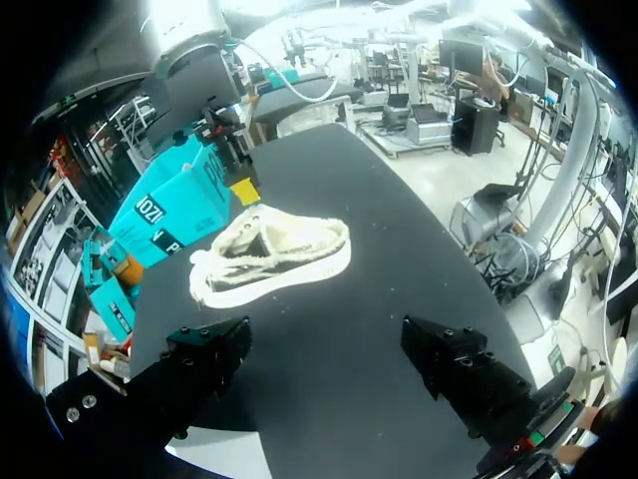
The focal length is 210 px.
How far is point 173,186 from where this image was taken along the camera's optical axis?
1.007ft

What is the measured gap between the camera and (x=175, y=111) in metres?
0.133

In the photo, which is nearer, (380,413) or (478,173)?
(380,413)

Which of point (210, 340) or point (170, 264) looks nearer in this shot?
point (210, 340)

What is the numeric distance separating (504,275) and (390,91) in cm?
297.3

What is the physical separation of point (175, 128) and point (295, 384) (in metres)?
0.316

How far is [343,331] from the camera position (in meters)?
0.249

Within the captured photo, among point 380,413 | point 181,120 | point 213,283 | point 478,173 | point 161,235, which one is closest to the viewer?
point 181,120

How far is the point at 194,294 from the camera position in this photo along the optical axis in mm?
276

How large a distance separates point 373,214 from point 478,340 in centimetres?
31.0

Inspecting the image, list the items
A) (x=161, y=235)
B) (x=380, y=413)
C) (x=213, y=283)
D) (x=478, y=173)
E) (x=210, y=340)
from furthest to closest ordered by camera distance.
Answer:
(x=478, y=173)
(x=161, y=235)
(x=213, y=283)
(x=380, y=413)
(x=210, y=340)

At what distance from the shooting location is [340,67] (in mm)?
2761

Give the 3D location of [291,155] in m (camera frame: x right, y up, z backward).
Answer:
(-0.097, 0.263, -0.564)

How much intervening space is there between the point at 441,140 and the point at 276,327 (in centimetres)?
212.8

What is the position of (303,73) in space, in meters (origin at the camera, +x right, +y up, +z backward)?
(-0.301, 2.414, -2.202)

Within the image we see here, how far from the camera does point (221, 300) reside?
284 mm

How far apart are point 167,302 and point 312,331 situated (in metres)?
0.308

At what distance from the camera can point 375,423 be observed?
170 mm

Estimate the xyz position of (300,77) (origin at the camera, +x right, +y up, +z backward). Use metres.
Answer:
(-0.316, 2.174, -2.060)

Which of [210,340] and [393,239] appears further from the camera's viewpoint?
[393,239]

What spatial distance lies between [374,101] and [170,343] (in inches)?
132.17

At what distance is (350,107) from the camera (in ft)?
3.764

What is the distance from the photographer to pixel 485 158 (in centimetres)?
155.0
